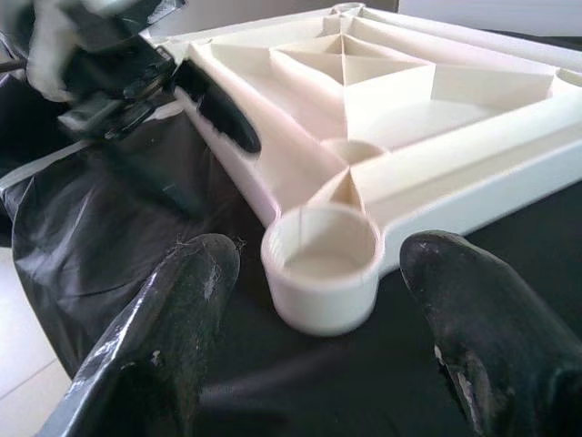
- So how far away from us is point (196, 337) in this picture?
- 2.8 inches
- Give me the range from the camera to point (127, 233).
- 9.9 inches
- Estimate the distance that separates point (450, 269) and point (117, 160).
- 7.7 inches
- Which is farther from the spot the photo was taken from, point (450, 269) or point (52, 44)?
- Point (52, 44)
